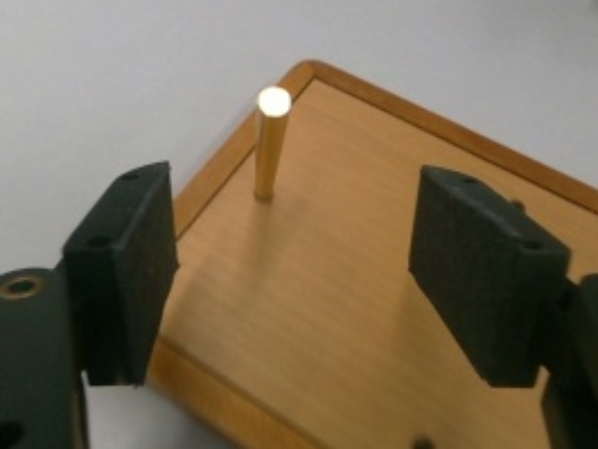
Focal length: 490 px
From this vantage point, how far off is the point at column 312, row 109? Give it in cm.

16.2 centimeters

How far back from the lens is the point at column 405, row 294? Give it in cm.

13.2 centimeters

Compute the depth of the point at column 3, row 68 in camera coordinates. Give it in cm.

18.3 centimeters

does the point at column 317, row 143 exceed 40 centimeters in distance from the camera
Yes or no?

No

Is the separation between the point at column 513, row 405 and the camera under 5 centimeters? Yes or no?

No

